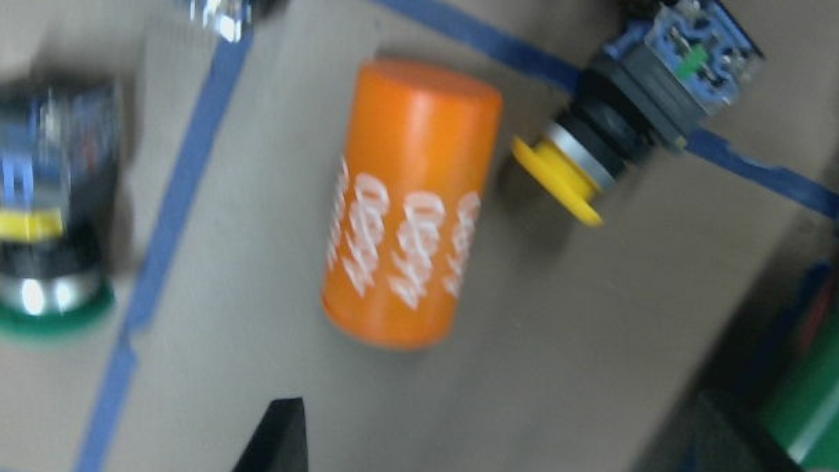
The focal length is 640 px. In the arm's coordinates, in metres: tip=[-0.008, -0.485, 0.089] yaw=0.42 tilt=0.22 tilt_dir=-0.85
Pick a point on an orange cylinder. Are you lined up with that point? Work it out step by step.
Orange cylinder: at (425, 121)
Going straight down, the gripper lands at: (463, 254)
Gap right in the picture ≈ -0.013 m
Gap up in the picture ≈ 0.064 m
Picture right, in the arm's axes = (cos(yaw), sin(yaw)) = (cos(0.42), sin(0.42)) = (0.913, 0.408)
Picture up, in the arm's axes = (-sin(yaw), cos(yaw)) = (-0.408, 0.913)
Move = gap right · picture right + gap up · picture up = -0.013 · (0.913, 0.408) + 0.064 · (-0.408, 0.913) = (-0.038, 0.053) m
Target = tip + move = (-0.008, -0.485) + (-0.038, 0.053) = (-0.046, -0.432) m
Length of the move = √((-0.038)² + 0.053²) = 0.065 m
Lined up (within 0.02 m)? 0.065 ≥ 0.02, so no
